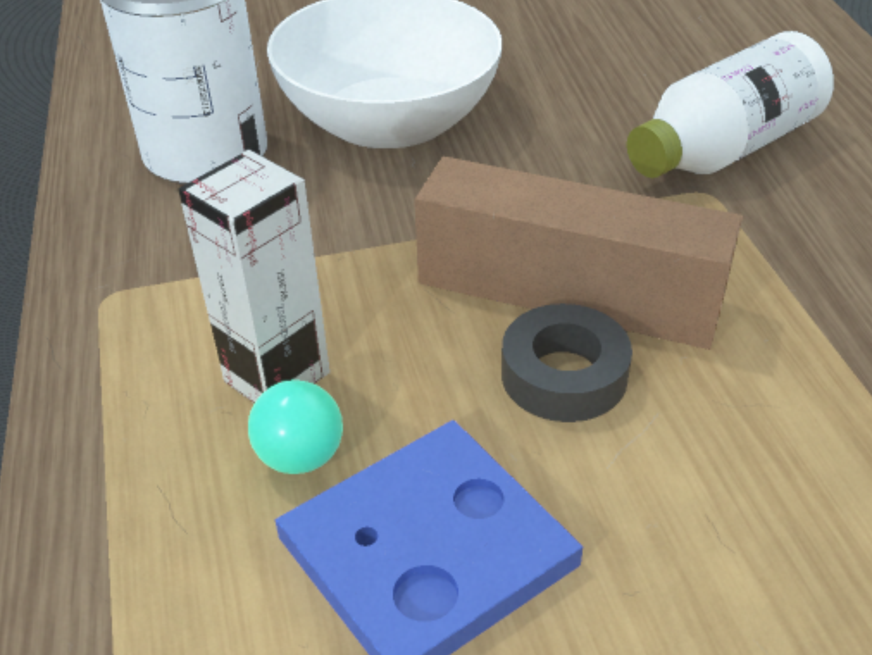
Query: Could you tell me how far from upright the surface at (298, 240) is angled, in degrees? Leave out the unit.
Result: 0
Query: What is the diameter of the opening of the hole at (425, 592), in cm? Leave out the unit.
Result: 2.5
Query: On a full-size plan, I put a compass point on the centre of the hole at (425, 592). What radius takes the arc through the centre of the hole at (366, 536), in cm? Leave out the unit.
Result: 3.5
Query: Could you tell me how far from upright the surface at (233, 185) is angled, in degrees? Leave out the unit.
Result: 90
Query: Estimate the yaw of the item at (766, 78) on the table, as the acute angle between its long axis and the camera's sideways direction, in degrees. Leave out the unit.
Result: 38
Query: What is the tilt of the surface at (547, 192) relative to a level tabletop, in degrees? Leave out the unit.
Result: 0
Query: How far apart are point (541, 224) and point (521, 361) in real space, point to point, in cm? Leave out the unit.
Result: 6.7
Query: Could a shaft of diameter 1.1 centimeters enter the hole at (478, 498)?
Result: yes
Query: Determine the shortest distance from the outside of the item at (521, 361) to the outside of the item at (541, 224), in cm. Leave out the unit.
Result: 1.0
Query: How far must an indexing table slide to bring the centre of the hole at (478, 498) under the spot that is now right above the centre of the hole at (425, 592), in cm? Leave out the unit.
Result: 4.9
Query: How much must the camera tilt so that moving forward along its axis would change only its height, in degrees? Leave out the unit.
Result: 48
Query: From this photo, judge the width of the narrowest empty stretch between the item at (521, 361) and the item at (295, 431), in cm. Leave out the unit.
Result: 8.0
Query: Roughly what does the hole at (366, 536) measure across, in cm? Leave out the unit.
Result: 0.9
